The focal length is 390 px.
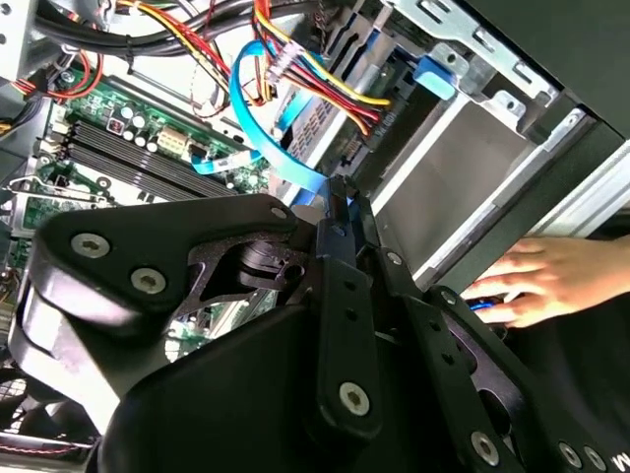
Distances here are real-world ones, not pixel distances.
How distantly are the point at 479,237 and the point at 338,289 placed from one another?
0.408ft

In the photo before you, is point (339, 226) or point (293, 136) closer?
point (339, 226)

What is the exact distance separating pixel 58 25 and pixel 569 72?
0.757 ft

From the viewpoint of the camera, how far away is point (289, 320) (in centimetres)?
8.5

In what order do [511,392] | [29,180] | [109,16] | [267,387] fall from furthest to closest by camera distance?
[29,180]
[109,16]
[511,392]
[267,387]

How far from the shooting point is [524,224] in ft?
0.61

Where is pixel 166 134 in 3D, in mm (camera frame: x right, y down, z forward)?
(-110, -75, 291)

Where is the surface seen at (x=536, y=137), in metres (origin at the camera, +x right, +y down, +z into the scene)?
(0.094, -0.041, 0.163)

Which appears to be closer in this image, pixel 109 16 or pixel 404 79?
pixel 404 79

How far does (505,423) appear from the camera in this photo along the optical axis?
0.10 metres

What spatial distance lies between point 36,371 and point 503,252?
192mm

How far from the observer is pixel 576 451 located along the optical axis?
8.0cm

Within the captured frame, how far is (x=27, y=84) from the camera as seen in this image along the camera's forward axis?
0.767 feet

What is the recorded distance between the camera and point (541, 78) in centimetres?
14.9

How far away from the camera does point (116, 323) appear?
0.219 feet

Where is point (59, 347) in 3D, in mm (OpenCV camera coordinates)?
(-46, 21, 70)

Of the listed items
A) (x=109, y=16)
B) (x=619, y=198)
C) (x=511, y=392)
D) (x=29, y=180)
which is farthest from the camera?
(x=619, y=198)

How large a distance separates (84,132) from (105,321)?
0.27 metres

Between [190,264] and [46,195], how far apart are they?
0.28m

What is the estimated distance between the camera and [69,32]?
19.8 cm

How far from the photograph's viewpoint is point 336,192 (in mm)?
147

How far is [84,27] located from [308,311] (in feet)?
0.71
